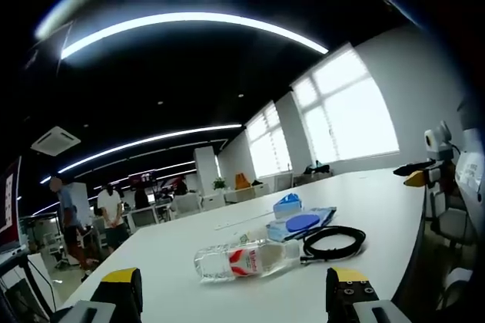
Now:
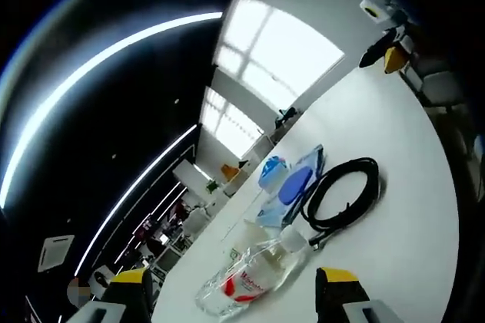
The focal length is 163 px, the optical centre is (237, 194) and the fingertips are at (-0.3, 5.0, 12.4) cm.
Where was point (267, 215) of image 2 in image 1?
[272, 230]
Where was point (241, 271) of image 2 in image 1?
[252, 249]
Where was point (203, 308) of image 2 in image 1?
[197, 264]
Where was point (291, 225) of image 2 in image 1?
[297, 240]
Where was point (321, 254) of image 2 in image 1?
[304, 268]
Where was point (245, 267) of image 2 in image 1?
[256, 247]
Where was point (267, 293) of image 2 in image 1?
[254, 276]
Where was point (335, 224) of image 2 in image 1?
[321, 255]
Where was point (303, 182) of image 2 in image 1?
[309, 223]
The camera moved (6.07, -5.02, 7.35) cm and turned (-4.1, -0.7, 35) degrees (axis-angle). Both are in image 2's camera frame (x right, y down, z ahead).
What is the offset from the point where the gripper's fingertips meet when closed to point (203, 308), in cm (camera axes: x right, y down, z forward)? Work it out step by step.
In image 1: (197, 264)
Lens distortion: too large to triangulate
Estimated depth ≈ 19.3 cm
Right of the camera ≈ -5.0 cm
Down from the camera ≈ 16.7 cm
From the fingertips = (right, down, depth) - fingertips = (-5.0, 16.7, 19.3) - (-0.3, 5.0, 12.4) = (-4.7, 11.7, 6.9) cm
Between the fingers? no
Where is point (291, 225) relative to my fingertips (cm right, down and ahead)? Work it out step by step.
In image 1: (297, 240)
Lens distortion: small
Without the rotation = (297, 240) rotated by (4.1, 0.7, -35) degrees = (311, 186)
Disparity in y = 186 - 225 = -39 px
Pixels from centre = 186 - 194 = -8 px
Depth = (focal length * move down - pixels from centre * move ahead) / disparity = (163 * (-5.02) - (-8) * 7.35) / (-39) = (-818.26 - (-58.8)) / (-39) = -759.46 / (-39) = 19.5 cm
Right of the camera ≈ 6.9 cm
Down from the camera ≈ 3.9 cm
From the fingertips = (right, down, depth) - fingertips = (6.9, 3.9, 19.5) - (-0.3, 5.0, 12.4) = (7.2, -1.1, 7.1) cm
Between the fingers? no
